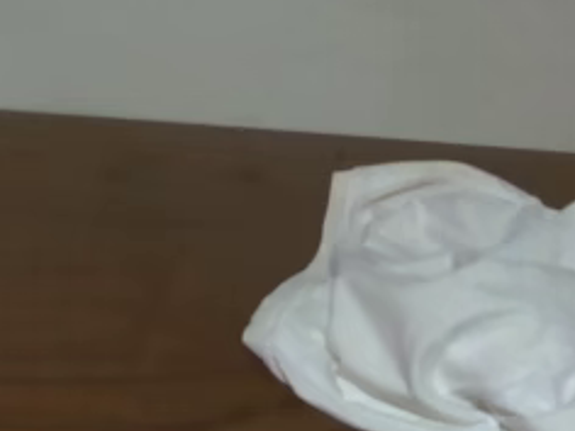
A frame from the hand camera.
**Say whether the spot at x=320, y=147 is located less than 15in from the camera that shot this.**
No.

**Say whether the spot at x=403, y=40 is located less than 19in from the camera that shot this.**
No.

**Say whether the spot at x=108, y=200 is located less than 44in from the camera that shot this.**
Yes.

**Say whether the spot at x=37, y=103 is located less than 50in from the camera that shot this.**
Yes.

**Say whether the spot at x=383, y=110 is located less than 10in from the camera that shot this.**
No.

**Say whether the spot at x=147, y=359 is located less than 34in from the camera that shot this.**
Yes.

